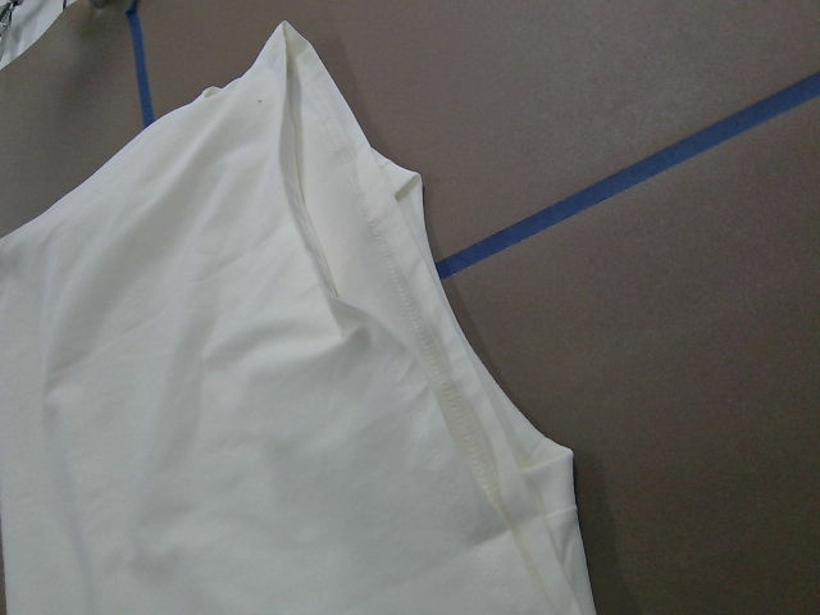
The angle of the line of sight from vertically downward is 30°.
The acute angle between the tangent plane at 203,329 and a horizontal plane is 12°.
